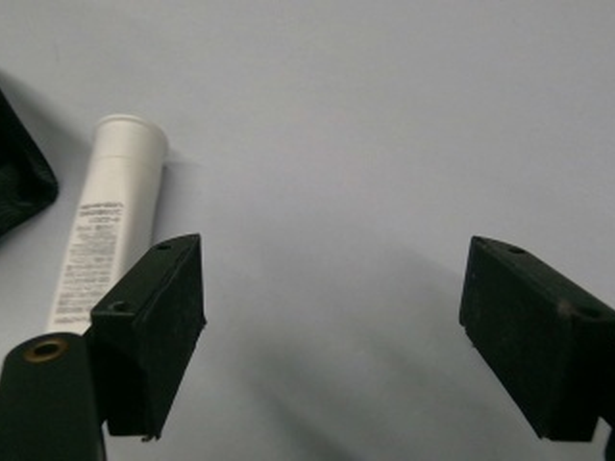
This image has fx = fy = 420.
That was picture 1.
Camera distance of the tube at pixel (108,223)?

About 0.122 m

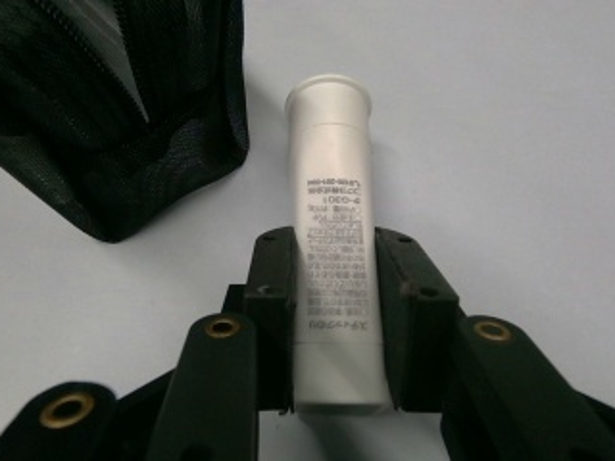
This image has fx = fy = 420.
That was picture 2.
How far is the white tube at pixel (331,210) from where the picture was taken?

About 0.089 m

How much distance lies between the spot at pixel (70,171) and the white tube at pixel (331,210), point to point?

About 0.064 m

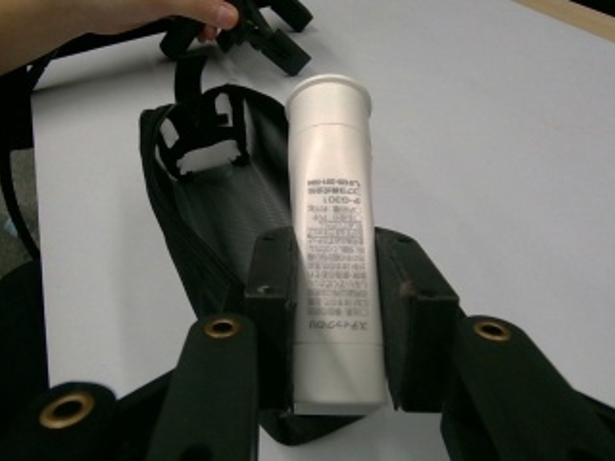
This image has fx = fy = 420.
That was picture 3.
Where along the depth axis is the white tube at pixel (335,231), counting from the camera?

About 0.105 m

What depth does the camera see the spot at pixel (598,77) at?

About 0.360 m

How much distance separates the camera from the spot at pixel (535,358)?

About 0.065 m

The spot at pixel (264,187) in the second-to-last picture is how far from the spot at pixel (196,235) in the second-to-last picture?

About 0.026 m

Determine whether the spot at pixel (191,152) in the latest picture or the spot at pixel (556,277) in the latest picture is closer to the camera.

The spot at pixel (556,277) in the latest picture

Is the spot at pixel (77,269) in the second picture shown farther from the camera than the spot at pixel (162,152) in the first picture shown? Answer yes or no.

No

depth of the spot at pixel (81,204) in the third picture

About 0.283 m

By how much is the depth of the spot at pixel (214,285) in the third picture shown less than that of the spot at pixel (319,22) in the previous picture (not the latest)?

0.043 m

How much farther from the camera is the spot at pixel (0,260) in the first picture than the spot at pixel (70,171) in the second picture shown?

0.043 m

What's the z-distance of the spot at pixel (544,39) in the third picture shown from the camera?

About 0.411 m

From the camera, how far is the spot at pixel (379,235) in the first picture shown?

About 0.145 m

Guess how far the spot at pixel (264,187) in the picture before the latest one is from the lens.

About 0.133 m

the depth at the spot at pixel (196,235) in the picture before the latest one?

About 0.123 m

